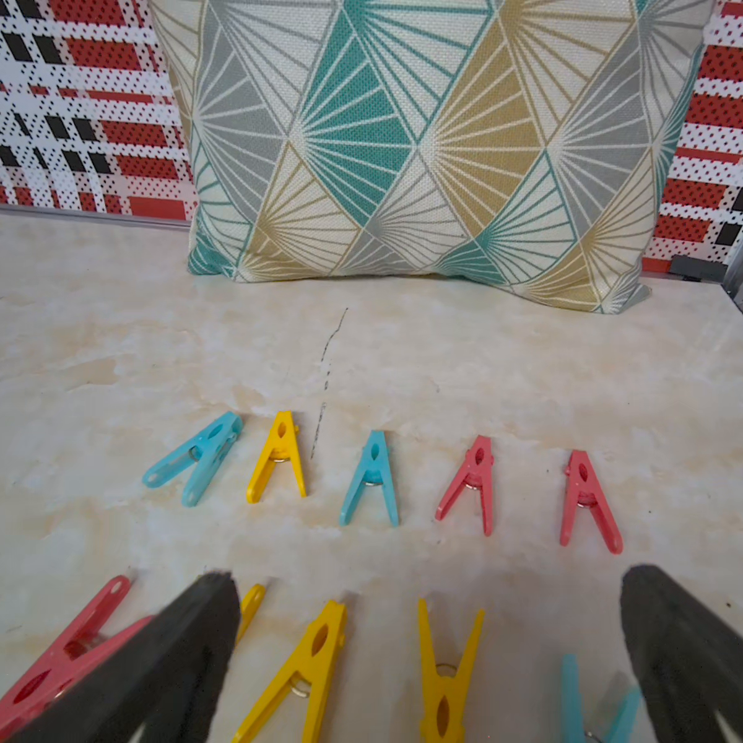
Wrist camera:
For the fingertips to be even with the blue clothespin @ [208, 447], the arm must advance 0.133 m.
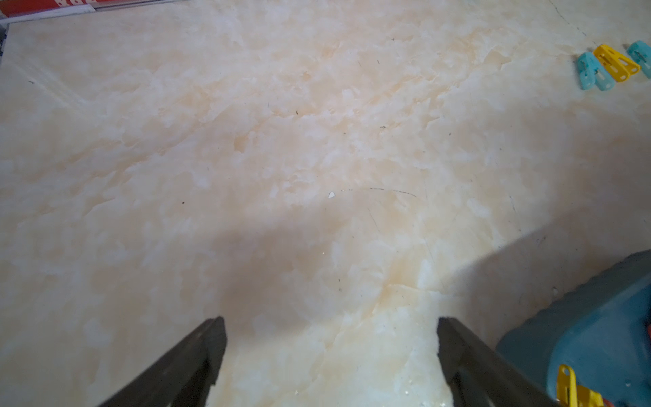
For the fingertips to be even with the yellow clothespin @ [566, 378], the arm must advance 0.031 m.
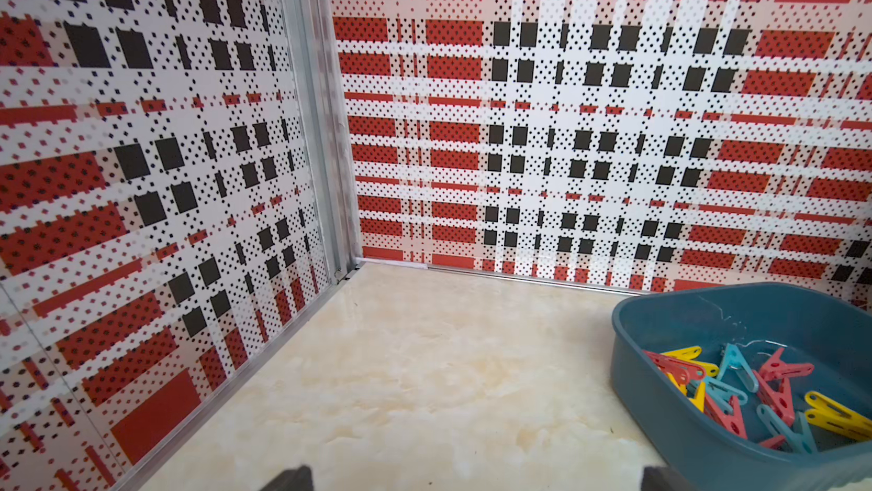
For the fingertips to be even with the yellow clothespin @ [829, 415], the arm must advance 0.150 m.
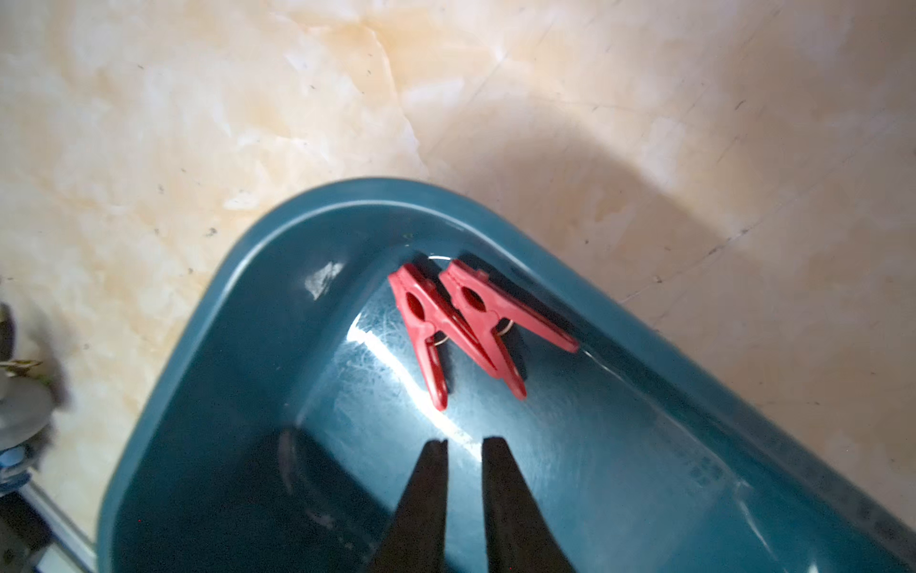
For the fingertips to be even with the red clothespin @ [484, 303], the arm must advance 0.042 m.
